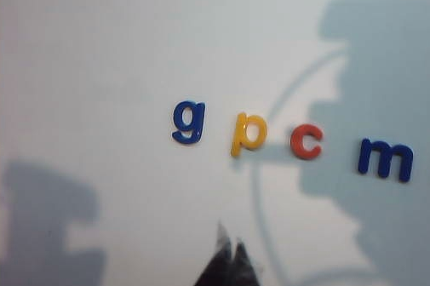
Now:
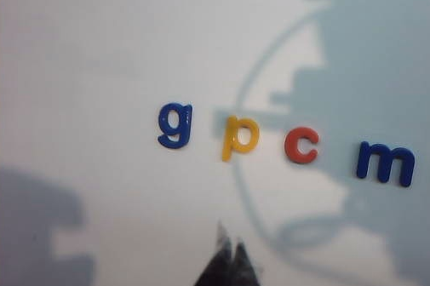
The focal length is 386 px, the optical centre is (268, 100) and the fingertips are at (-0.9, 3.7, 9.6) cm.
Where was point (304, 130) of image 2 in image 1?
[310, 127]
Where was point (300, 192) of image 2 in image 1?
[304, 187]
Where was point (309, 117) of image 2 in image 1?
[315, 118]
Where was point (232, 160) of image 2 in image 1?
[240, 155]
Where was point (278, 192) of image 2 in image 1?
[283, 187]
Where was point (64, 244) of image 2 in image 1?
[77, 237]
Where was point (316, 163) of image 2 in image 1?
[319, 159]
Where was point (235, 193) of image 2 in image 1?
[242, 188]
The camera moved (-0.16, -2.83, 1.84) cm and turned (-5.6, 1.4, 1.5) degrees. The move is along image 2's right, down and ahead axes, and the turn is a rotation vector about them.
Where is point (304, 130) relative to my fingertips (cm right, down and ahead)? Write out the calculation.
Same point in image 1: (310, 127)
Lens distortion: small
Corrected for the turn = (310, 127) rotated by (5.6, -1.4, -1.5) degrees = (301, 88)
Disparity in y = 88 - 130 = -42 px
Pixels from centre = 88 - 100 = -12 px
Depth = (focal length * move down - pixels from centre * move ahead) / disparity = (386 * (-2.83) - (-12) * 1.84) / (-42) = (-1092.38 - (-22.08)) / (-42) = -1070.3 / (-42) = 25.5 cm
Right of the camera = (x - centre x) * depth / focal length = (304 - 268) * 25.5 / 386 = 2.4 cm
Down from the camera = (y - centre y) * depth / focal length = (130 - 100) * 25.5 / 386 = 2.0 cm
From the fingertips = (right, down, depth) - fingertips = (2.4, 2.0, 25.5) - (-0.9, 3.7, 9.6) = (3.3, -1.7, 15.9) cm
Would the fingertips close on that exact spot? no
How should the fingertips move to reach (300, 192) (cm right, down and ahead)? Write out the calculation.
Same point in image 1: (304, 187)
Lens distortion: small
Corrected for the turn = (304, 187) rotated by (5.6, -1.4, -1.5) degrees = (296, 147)
Disparity in y = 147 - 192 = -45 px
Pixels from centre = 147 - 100 = 47 px
Depth = (focal length * move down - pixels from centre * move ahead) / disparity = (386 * (-2.83) - 47 * 1.84) / (-45) = (-1092.38 - 86.48) / (-45) = -1178.86 / (-45) = 26.2 cm
Right of the camera = (x - centre x) * depth / focal length = (300 - 268) * 26.2 / 386 = 2.2 cm
Down from the camera = (y - centre y) * depth / focal length = (192 - 100) * 26.2 / 386 = 6.2 cm
From the fingertips = (right, down, depth) - fingertips = (2.2, 6.2, 26.2) - (-0.9, 3.7, 9.6) = (3.1, 2.5, 16.6) cm
Would the fingertips close on that exact spot? no
